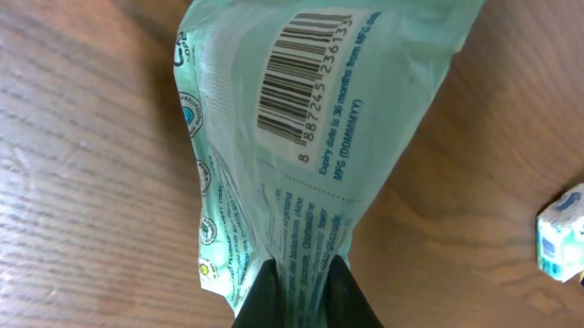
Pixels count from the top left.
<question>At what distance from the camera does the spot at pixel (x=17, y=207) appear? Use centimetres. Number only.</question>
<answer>10.4</answer>
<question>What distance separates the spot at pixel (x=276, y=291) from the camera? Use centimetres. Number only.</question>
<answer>7.5</answer>
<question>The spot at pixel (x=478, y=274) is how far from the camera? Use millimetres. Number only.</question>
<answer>273</answer>
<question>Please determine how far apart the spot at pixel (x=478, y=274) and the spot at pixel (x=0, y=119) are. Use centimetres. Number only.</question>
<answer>30.7</answer>
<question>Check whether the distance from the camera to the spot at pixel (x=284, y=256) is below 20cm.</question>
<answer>Yes</answer>
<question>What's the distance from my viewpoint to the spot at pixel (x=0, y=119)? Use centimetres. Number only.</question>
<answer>9.4</answer>
